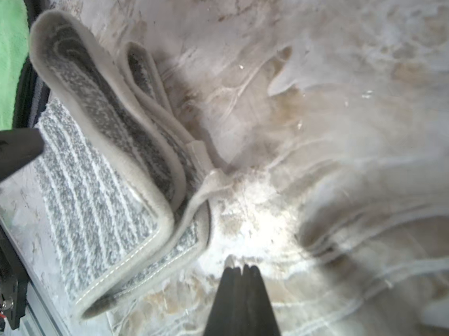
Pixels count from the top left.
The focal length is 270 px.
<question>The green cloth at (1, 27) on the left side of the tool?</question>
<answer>Yes.</answer>
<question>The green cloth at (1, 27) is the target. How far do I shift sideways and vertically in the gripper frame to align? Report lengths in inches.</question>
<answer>Left: 10.5 inches; up: 2.0 inches.</answer>
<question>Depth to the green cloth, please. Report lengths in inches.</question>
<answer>11.5 inches.</answer>
